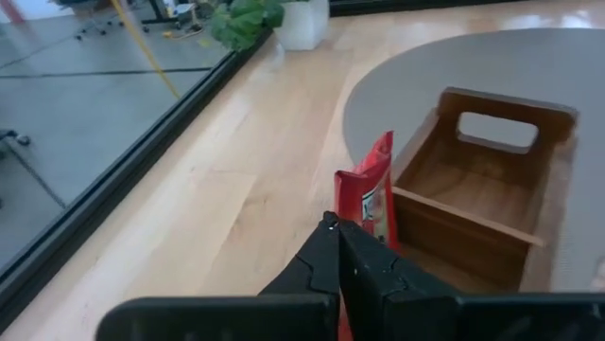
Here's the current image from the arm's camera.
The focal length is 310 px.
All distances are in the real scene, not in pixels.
- measured distance pixel x=530, y=253 to pixel x=30, y=158: 2754 mm.
- pixel x=267, y=114 observed depth: 332 mm.
- pixel x=513, y=70-pixel x=30, y=158 closer to camera: Pixel x=513, y=70.
- z offset pixel x=171, y=271 from pixel x=530, y=253: 77 mm.
- 3D dist pixel x=171, y=271 to pixel x=496, y=318: 205 mm.
- pixel x=496, y=318 depth value: 35 mm.
- Euclidean pixel x=513, y=70–pixel x=492, y=255: 264 mm.
- pixel x=492, y=255 depth estimate: 140 mm.
